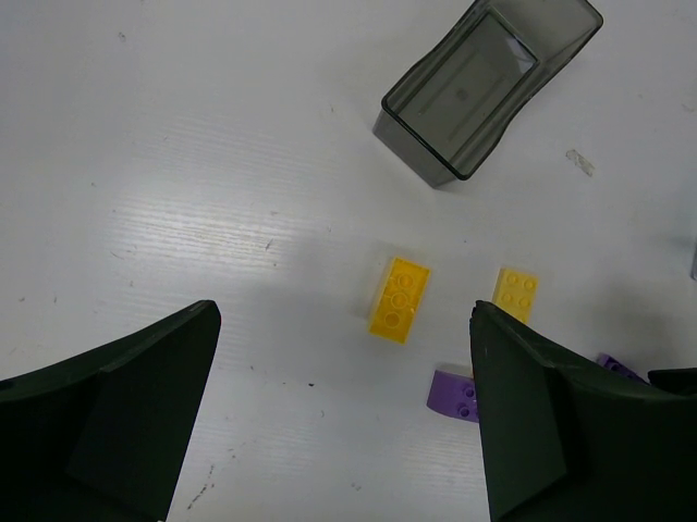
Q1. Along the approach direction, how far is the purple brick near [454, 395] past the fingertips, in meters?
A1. Around 0.06 meters forward.

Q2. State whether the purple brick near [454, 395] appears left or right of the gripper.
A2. It's right for the purple brick near [454, 395].

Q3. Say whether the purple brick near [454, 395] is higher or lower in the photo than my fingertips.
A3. In the photo, the purple brick near [454, 395] appears lower than the fingertips.

